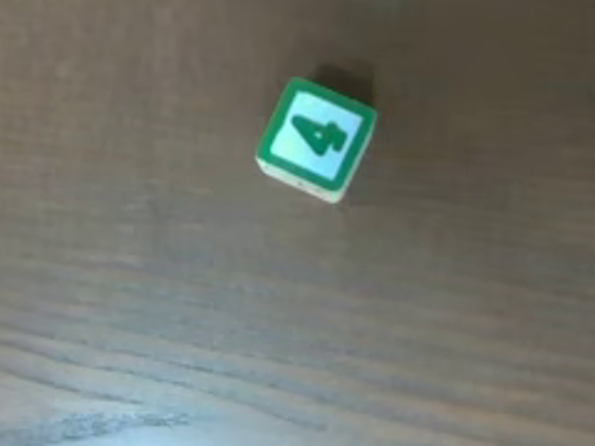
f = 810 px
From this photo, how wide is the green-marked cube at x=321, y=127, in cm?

3.0 cm

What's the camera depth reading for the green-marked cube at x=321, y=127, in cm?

25.4 cm

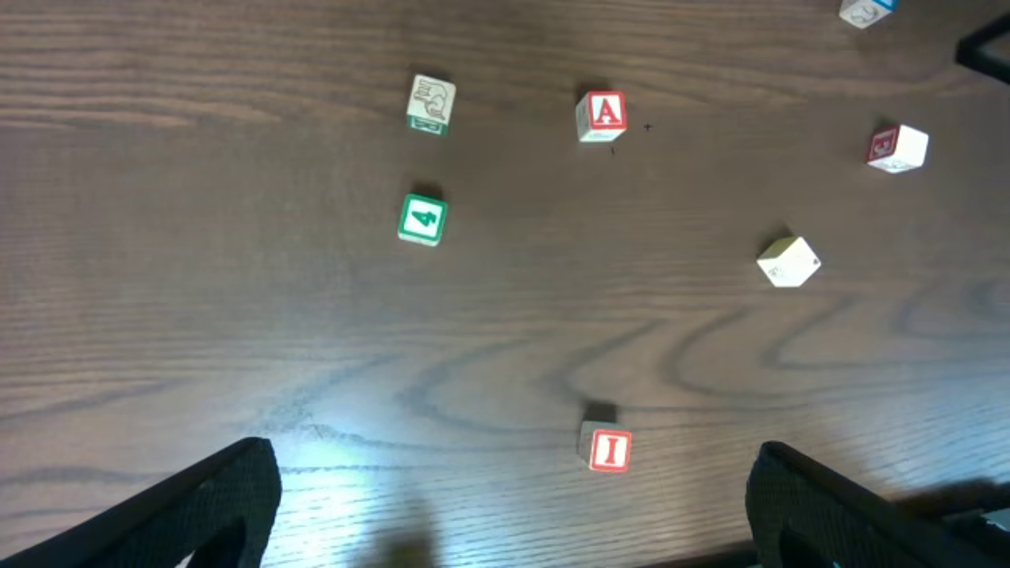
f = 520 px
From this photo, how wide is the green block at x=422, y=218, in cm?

3.0 cm

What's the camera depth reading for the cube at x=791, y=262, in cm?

41.9 cm

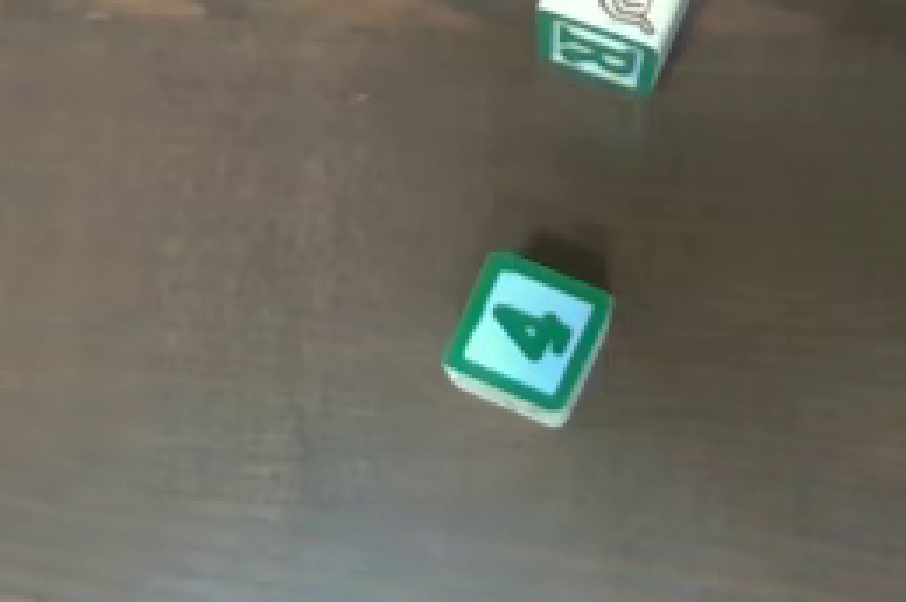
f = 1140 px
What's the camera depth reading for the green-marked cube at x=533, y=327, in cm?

25.3 cm

